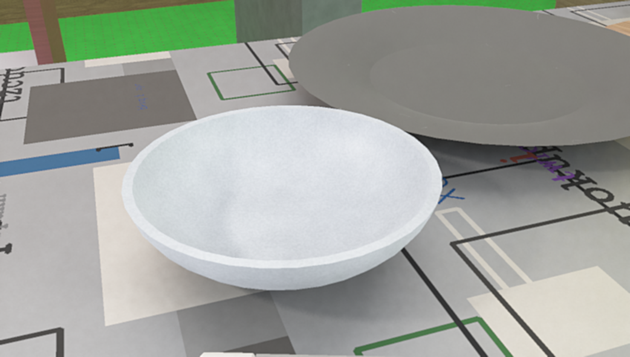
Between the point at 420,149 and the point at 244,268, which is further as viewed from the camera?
the point at 420,149

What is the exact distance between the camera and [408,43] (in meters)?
0.355

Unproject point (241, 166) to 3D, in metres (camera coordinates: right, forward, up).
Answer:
(-0.027, 0.229, 0.004)

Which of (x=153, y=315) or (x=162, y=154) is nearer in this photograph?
(x=153, y=315)

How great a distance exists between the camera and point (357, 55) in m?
0.331

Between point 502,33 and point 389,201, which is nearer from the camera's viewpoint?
point 389,201

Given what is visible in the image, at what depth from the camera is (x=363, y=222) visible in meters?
0.206

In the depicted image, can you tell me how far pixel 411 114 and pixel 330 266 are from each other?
121 millimetres

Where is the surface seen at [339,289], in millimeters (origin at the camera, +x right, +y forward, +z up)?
(7, 183, -32)

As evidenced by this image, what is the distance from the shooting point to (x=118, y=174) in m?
0.241

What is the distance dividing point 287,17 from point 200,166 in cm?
162.5

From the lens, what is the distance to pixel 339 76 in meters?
0.298

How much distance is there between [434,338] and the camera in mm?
167

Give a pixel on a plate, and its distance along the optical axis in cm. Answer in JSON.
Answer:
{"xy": [472, 74], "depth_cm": 31.9}

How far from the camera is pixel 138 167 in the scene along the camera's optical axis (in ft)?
0.645

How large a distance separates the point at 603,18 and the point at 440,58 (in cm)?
14.8

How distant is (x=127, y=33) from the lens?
10.529ft

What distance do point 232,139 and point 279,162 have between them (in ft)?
0.062
